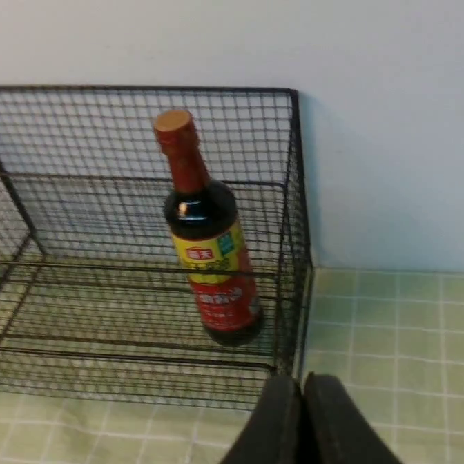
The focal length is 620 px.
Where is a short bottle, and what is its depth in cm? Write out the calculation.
Location: (201, 202)
Opposite edges: (173, 238), (237, 217)
Size in pixels = √((237 - 173)² + (238 - 217)²) = 67 px
Real size ≈ 5.8 cm
Depth = focal length × real size / size in pixels = 620 × 5.8 / 67 = 53.7 cm
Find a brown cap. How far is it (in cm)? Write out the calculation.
Location: (173, 123)
Opposite edges: (170, 110), (179, 151)
Size in pixels = √((179 - 170)² + (151 - 110)²) = 42 px
Real size ≈ 3.4 cm
Depth = focal length × real size / size in pixels = 620 × 3.4 / 42 = 50.2 cm
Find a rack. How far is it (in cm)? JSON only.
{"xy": [50, 277], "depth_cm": 80.4}
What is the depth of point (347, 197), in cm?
67.5
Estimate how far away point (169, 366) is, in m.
0.680
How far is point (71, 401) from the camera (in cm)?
66.4
